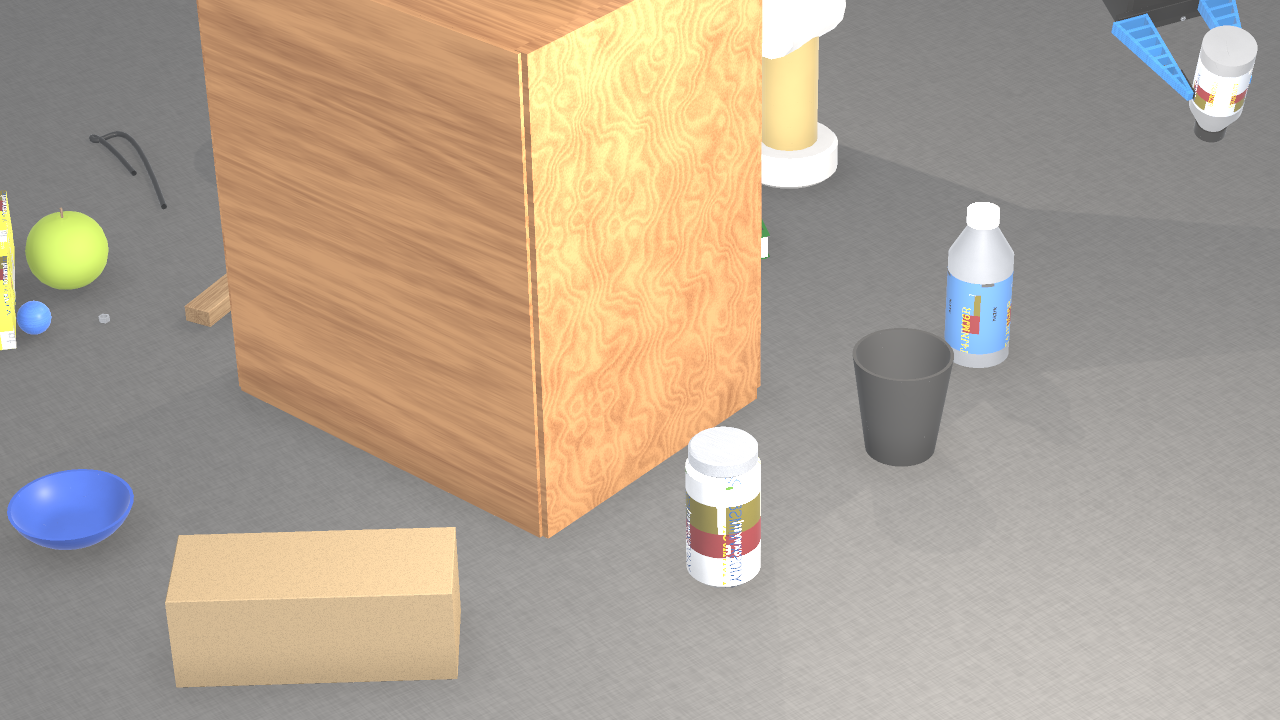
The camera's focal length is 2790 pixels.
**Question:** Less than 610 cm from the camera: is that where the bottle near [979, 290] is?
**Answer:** Yes.

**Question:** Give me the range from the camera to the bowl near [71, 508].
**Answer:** It's 242 cm away.

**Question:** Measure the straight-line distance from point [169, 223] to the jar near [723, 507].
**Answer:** About 85 cm, straight-line.

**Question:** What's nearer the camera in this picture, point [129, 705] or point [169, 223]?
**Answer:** I'd say point [129, 705].

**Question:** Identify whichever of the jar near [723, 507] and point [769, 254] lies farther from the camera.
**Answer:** Point [769, 254], it's more distant.

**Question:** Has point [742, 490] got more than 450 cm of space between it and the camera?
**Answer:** No.

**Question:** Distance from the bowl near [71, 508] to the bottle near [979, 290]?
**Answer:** That's roughly 84 cm.

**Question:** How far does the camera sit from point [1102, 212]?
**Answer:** Somewhere near 285 cm.

